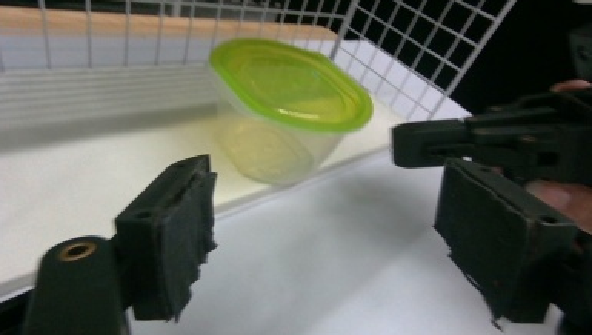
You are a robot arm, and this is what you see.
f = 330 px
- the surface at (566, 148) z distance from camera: 157 millimeters
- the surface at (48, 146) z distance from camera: 187 millimeters
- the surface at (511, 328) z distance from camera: 227 millimeters
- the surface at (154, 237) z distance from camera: 67 millimeters
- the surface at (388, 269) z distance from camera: 228 millimeters
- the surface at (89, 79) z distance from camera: 242 millimeters
